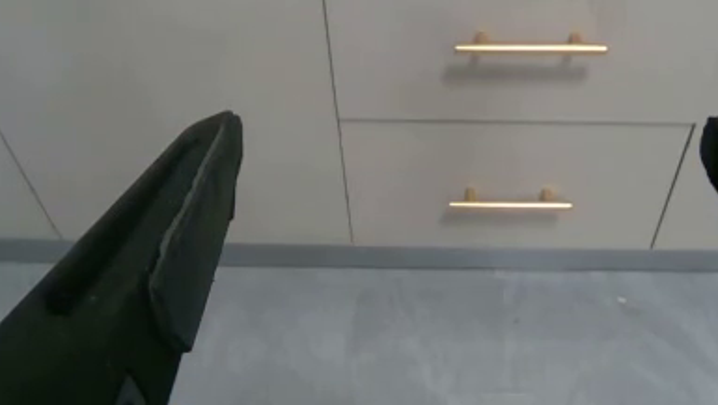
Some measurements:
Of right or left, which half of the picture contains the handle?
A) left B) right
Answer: B)
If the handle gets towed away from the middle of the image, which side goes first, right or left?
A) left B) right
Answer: B)
